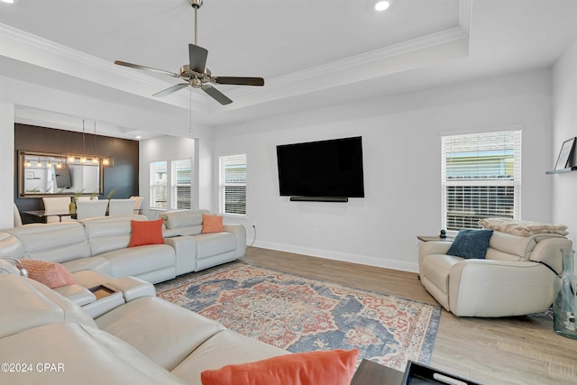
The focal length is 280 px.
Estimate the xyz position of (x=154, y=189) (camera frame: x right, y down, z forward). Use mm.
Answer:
(-3940, -80, 8141)

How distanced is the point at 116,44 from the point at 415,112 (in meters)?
4.15

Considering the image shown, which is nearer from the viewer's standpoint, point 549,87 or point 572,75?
point 572,75

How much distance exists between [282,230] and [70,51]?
4229mm

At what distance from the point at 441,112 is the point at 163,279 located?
449cm

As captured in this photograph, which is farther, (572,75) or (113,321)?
(572,75)

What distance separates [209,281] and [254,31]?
317cm

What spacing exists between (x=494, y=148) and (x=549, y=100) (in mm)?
747

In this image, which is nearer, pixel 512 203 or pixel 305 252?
pixel 512 203

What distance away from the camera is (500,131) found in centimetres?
358

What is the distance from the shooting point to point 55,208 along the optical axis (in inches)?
244

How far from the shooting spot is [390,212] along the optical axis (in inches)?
171

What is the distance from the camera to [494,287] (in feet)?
8.39

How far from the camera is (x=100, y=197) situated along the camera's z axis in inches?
301

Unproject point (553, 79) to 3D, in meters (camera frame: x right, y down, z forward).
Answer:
(3.14, -1.34, 3.28)

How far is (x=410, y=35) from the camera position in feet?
10.6

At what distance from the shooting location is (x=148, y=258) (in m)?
3.51

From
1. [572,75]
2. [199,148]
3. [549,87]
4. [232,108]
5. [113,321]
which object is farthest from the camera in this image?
[199,148]

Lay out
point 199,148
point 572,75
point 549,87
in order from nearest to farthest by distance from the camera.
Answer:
point 572,75 → point 549,87 → point 199,148

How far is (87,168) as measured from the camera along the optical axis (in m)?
7.36

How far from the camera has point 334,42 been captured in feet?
11.1

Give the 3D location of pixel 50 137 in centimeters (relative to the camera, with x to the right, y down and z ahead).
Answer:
(-580, -134, 676)

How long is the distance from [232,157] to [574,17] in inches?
220
